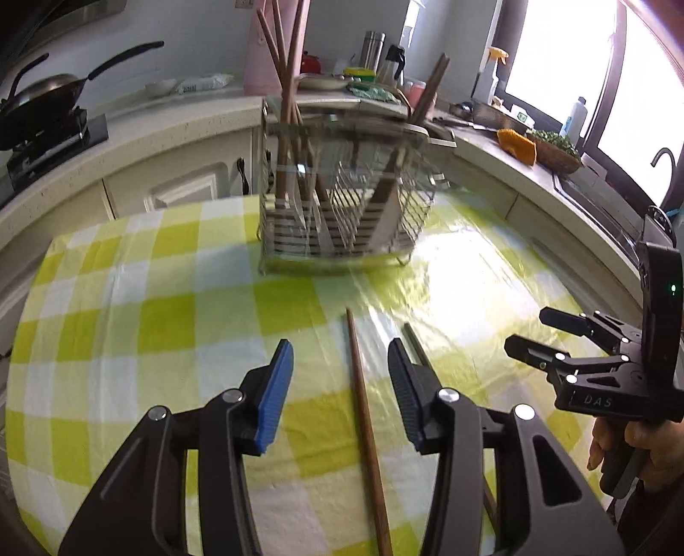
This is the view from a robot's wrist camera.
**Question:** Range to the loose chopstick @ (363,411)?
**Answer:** 17.4 centimetres

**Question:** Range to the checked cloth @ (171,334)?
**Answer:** 18.6 centimetres

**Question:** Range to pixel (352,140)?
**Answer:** 15.4 centimetres

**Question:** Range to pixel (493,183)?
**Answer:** 45.3 centimetres

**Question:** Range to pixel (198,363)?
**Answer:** 17.5 centimetres

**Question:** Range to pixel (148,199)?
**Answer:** 34.9 centimetres

